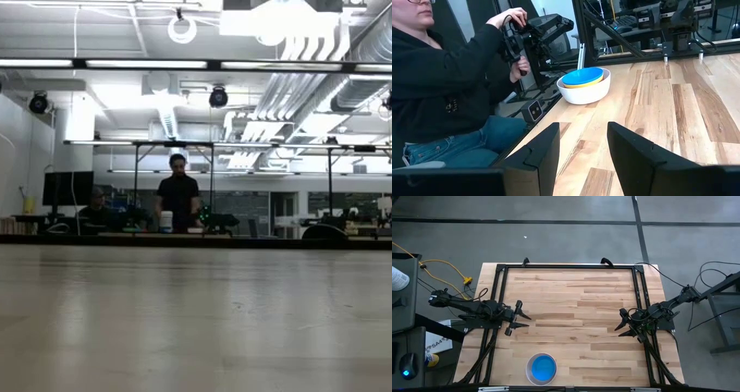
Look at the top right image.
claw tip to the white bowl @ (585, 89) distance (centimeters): 36.4
